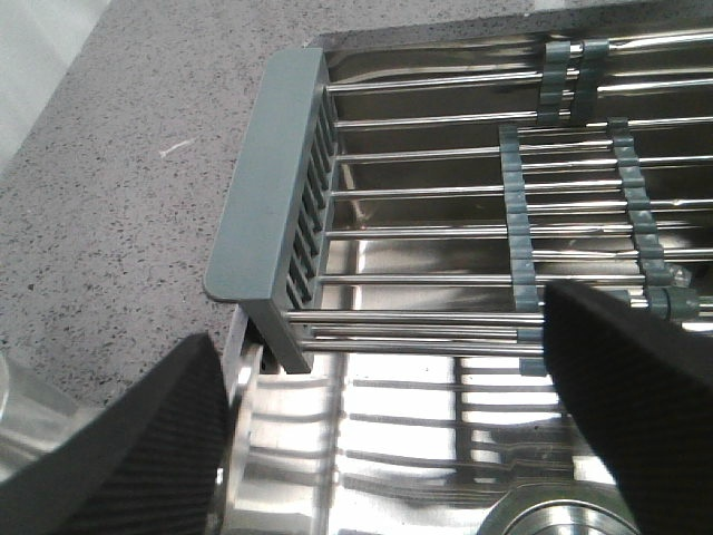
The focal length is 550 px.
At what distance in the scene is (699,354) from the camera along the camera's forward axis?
0.077 m

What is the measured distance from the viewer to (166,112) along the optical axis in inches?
15.42

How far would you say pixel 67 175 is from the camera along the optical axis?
347mm

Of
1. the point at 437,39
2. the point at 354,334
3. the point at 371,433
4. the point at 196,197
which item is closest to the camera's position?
the point at 354,334

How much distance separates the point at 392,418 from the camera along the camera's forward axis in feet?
1.303

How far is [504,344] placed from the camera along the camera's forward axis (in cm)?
26.3

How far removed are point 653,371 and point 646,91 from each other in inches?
13.40

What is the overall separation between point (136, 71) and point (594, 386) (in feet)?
1.257

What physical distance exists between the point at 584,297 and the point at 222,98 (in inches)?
13.52

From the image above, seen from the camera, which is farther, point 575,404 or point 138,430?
point 575,404

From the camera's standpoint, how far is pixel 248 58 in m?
0.425

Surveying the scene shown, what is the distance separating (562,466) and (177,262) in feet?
0.943

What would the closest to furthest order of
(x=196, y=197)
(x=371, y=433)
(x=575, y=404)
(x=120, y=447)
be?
(x=120, y=447)
(x=575, y=404)
(x=196, y=197)
(x=371, y=433)

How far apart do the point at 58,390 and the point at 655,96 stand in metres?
0.378

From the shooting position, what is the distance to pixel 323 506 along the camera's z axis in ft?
1.211

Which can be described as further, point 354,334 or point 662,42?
point 662,42

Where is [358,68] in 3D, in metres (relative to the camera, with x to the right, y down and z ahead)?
(0.010, -0.115, 0.367)

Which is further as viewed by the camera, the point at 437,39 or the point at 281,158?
the point at 437,39

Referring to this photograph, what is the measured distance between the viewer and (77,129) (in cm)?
35.1

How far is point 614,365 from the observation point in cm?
9.1

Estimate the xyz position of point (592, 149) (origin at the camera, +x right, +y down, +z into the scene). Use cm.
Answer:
(16.3, -5.9, 36.0)

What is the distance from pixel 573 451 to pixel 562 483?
0.91 inches

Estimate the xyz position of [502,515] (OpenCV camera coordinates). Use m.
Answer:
(0.104, 0.179, 0.356)
